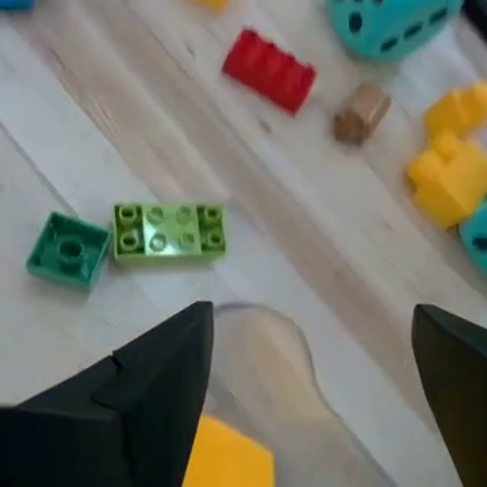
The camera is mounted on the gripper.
To wedge a folded napkin into the gap between the green brick at column 66, row 256 and the yellow brick at column 229, row 460, which side of the yellow brick at column 229, row 460 should it go against, from the camera's view: left or right?
Answer:
left
After rotating the image 360 degrees, is the green brick at column 66, row 256 on the right or left of the yellow brick at column 229, row 460?
Answer:
left
